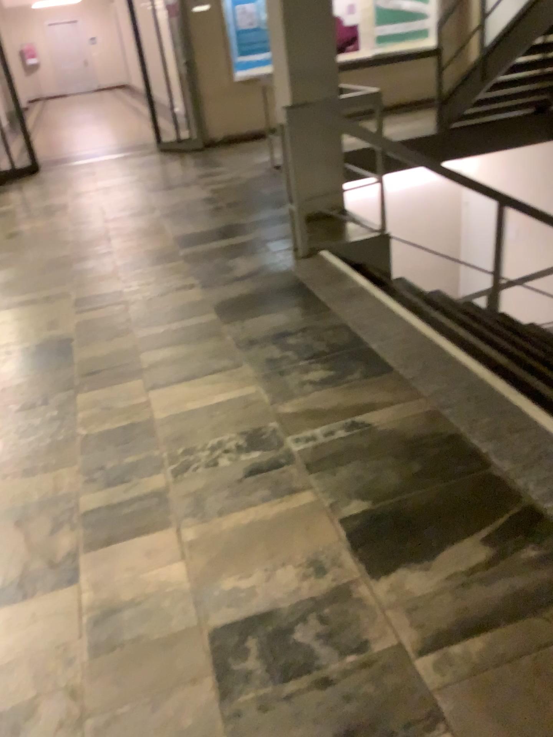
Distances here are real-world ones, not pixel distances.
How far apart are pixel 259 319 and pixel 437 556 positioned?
1.80 metres

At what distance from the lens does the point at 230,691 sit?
1408mm

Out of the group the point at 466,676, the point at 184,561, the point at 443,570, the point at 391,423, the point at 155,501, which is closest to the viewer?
the point at 466,676

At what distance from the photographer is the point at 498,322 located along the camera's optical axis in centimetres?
347

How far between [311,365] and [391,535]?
42.8 inches

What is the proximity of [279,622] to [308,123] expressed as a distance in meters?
3.47

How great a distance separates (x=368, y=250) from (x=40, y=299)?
222 centimetres

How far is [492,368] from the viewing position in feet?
8.86

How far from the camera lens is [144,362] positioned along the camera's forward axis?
293 cm

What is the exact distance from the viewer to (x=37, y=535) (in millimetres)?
1962

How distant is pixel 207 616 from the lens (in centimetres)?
161

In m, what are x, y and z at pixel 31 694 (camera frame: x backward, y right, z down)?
(-1.46, -0.59, 0.81)

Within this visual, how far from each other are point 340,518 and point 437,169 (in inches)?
125

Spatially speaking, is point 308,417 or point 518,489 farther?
point 308,417

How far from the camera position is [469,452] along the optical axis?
81.3 inches

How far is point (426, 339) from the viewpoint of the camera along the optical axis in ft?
9.10

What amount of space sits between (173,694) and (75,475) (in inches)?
39.8

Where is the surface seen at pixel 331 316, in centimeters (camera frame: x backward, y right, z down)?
(-315, 29, -23)

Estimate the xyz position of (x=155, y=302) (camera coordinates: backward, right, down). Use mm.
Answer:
(-3600, -715, -348)

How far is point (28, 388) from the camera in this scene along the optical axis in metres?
2.88

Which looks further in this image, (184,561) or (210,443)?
(210,443)

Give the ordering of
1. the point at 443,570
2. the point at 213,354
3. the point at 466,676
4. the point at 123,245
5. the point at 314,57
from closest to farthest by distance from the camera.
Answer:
the point at 466,676 < the point at 443,570 < the point at 213,354 < the point at 314,57 < the point at 123,245

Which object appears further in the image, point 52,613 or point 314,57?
point 314,57
